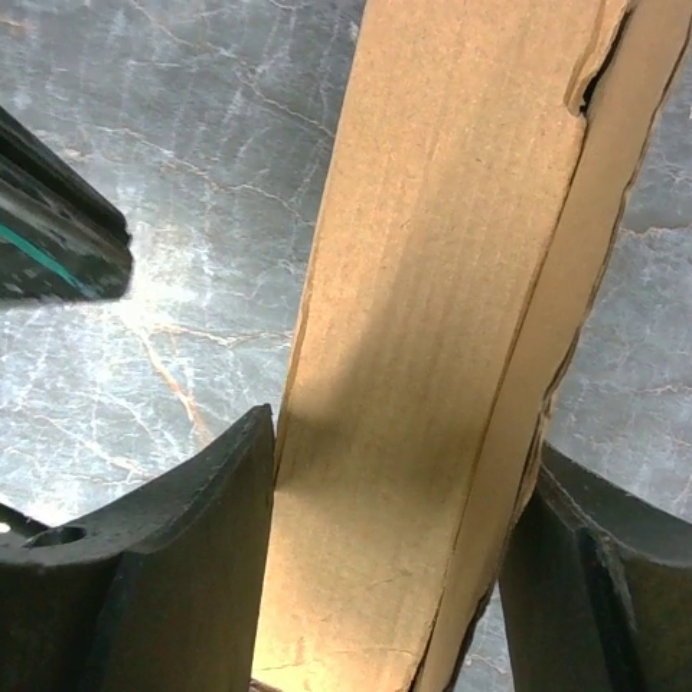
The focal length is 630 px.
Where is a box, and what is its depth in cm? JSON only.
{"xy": [506, 90], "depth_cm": 11.7}
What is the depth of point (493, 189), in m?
0.121
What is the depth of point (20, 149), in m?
0.108
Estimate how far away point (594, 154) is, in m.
0.115
